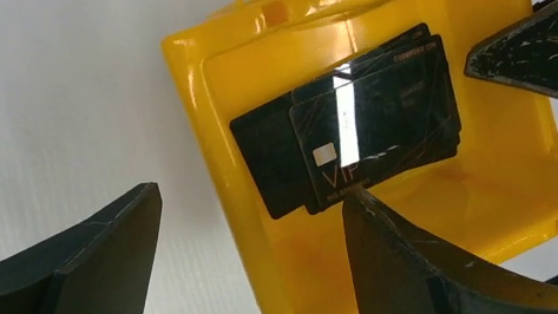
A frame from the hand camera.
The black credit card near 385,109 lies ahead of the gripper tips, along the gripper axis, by 76 millimeters.
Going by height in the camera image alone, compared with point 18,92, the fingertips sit lower.
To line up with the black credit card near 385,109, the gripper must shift right.
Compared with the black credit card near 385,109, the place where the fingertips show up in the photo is lower.
